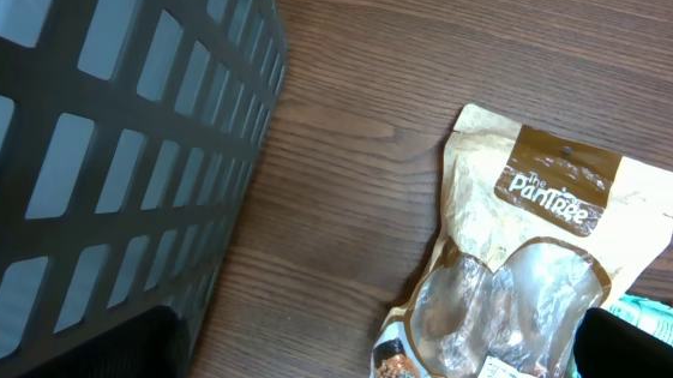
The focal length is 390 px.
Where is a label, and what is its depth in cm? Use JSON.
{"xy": [557, 177], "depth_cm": 26.1}
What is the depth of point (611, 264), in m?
0.257
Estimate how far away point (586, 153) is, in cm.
27.2
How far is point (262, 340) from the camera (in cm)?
30.2
